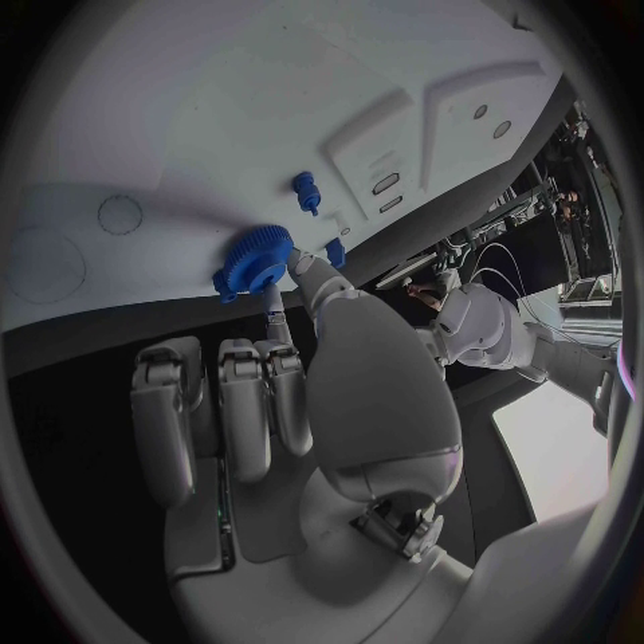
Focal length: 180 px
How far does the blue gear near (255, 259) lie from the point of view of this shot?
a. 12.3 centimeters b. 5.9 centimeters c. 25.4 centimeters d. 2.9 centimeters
a. 12.3 centimeters
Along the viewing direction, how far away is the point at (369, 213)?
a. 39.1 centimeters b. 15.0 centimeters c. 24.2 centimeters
b. 15.0 centimeters
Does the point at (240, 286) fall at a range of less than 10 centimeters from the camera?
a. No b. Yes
a. No
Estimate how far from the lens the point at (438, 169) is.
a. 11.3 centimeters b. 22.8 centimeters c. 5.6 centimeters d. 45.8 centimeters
a. 11.3 centimeters
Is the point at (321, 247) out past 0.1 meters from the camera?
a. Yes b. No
a. Yes
